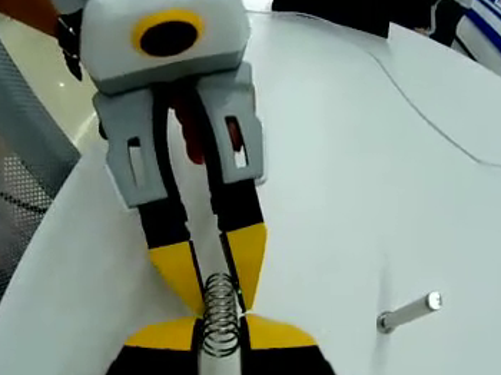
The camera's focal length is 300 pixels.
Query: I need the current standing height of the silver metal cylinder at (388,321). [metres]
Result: 0.057
